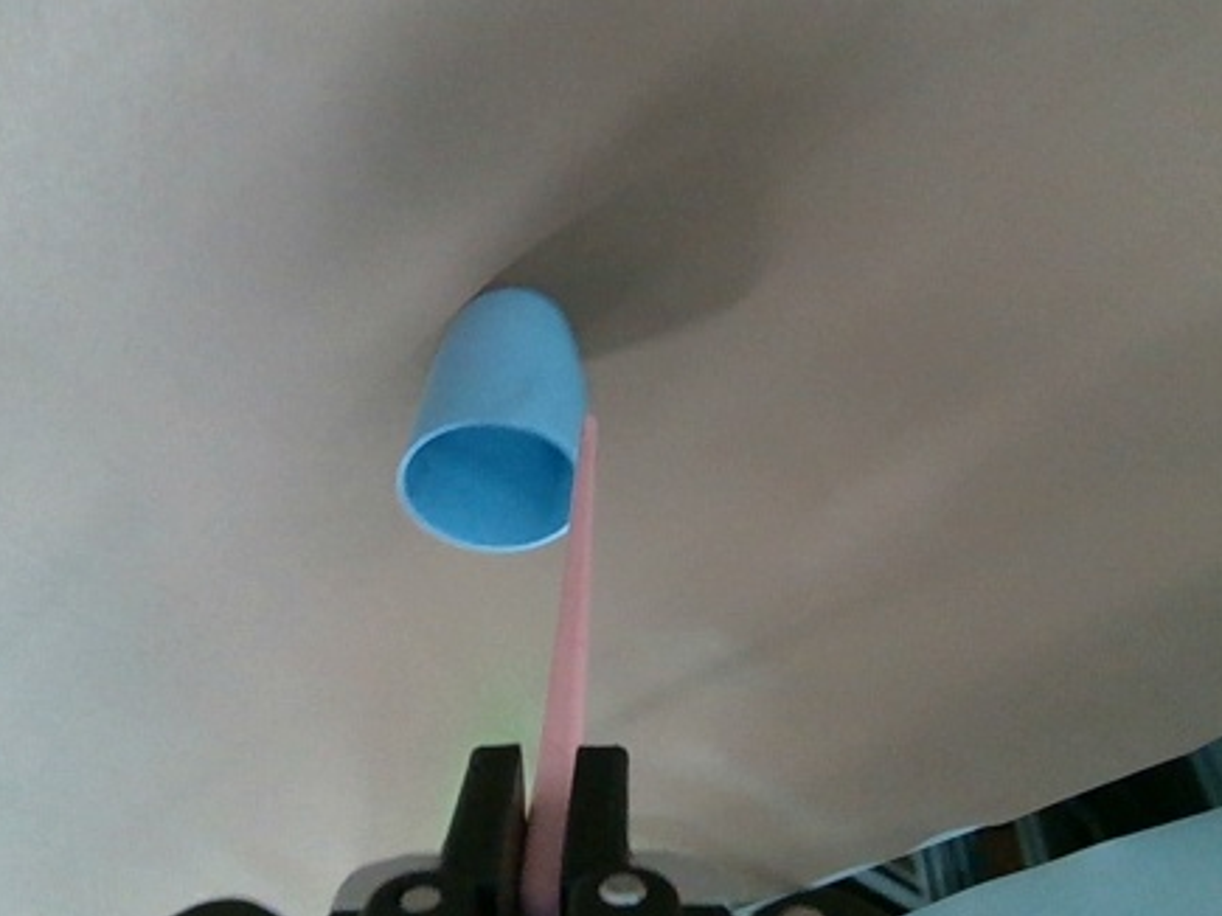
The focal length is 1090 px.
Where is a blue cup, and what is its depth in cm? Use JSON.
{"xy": [487, 467], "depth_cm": 48.1}
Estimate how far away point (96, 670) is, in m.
0.705
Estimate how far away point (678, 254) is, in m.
0.492
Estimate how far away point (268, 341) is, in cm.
52.3
